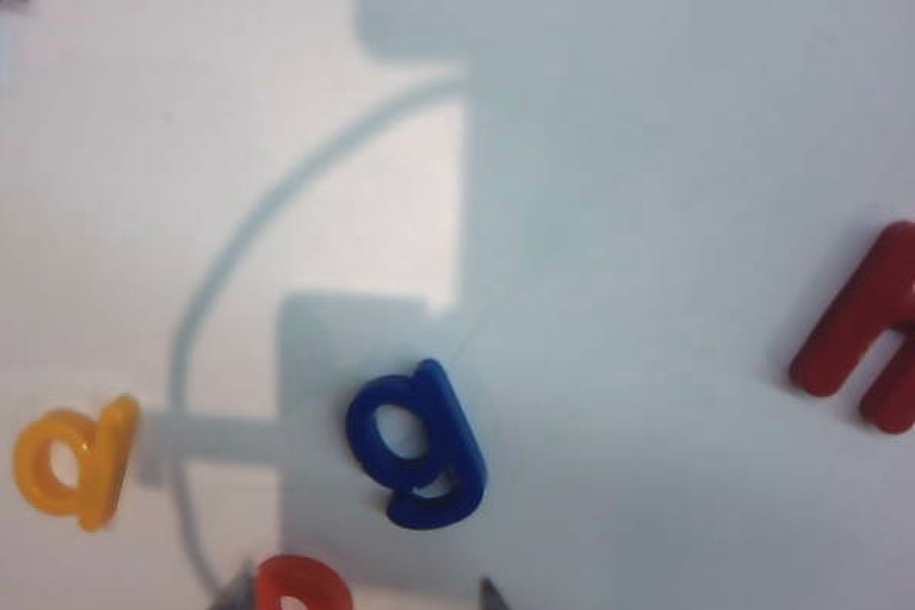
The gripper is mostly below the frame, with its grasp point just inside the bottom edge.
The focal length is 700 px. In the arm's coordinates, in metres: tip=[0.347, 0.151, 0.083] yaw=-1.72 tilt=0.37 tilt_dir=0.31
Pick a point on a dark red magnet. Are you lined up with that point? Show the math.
Dark red magnet: at (875, 302)
Spot straight below the gripper: (424, 460)
Error right in the image: about 0.076 m
Error up in the image: about 0.035 m
Image right, in the arm's axes = (cos(yaw), sin(yaw)) = (cos(-1.72), sin(-1.72)) = (-0.149, -0.989)
Image up, in the arm's axes = (-sin(yaw), cos(yaw)) = (0.989, -0.149)
Move = error right * image right + error up * image up = 0.076 * (-0.149, -0.989) + 0.035 * (0.989, -0.149) = (0.023, -0.080) m
Goal = tip + move = (0.347, 0.151) + (0.023, -0.080) = (0.370, 0.071) m
Length of the move = sqrt(0.023^2 + (-0.080)^2) = 0.083 m
Lined up (within 0.02 m)? 0.083 >= 0.02, so no
